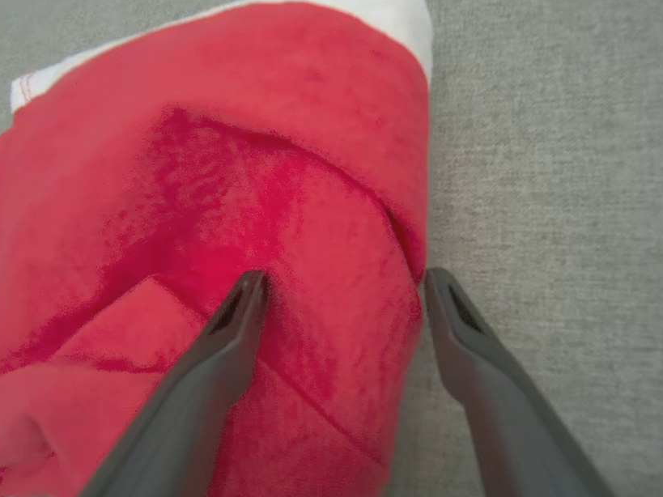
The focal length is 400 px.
Between the spot at pixel 270,105 and the spot at pixel 71,316, the lens is nearest to the spot at pixel 270,105.
The range from the camera to the spot at pixel 639,392 is 9 centimetres.
Out of the spot at pixel 447,475 and the spot at pixel 2,171, the one further from the camera is the spot at pixel 2,171.
The spot at pixel 269,231 has a depth from the camera of 10 centimetres.
The estimated distance from the spot at pixel 2,171 to the spot at pixel 270,105 is 10 centimetres.
The camera sees the spot at pixel 192,295 at a depth of 11 centimetres.
Measured in 3D, the distance from the spot at pixel 71,316 to the spot at pixel 639,392 is 15 centimetres.
